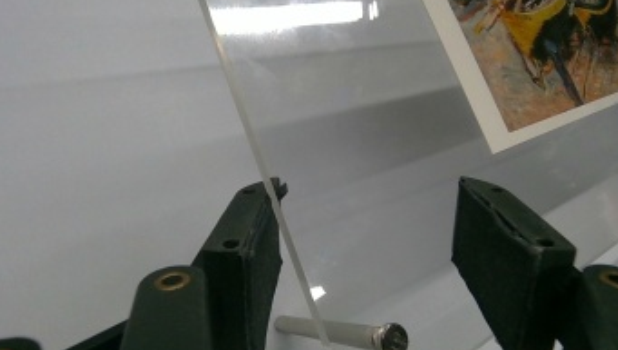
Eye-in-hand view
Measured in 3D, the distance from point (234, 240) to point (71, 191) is 4.8 inches.
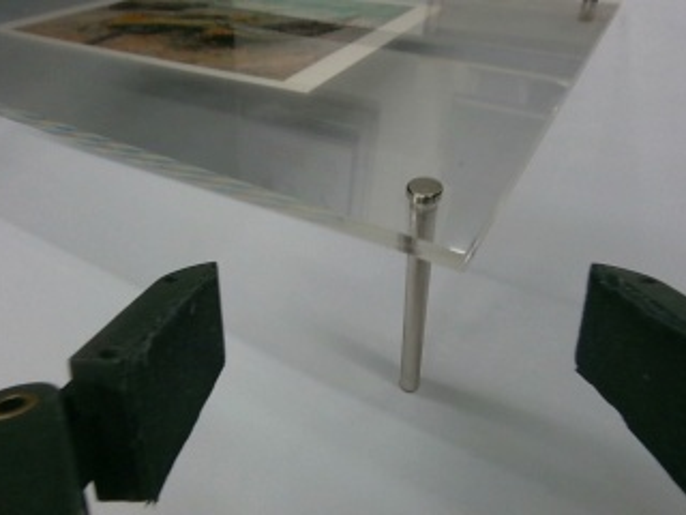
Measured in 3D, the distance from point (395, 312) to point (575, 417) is 2.4 inches.
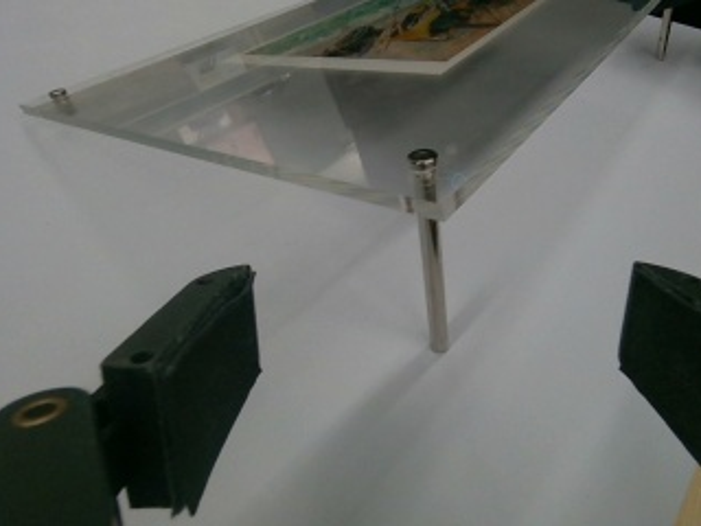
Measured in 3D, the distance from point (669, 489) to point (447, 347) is 2.9 inches.
